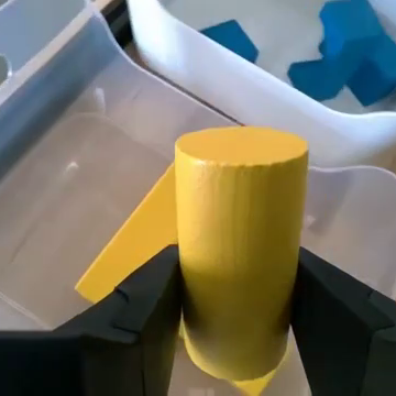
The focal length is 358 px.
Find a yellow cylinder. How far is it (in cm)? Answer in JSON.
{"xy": [239, 231], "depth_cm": 7.6}
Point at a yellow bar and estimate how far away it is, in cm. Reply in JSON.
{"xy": [124, 259], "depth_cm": 17.9}
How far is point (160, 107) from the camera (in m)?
0.235
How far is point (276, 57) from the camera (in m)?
0.260
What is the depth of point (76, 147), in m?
0.217
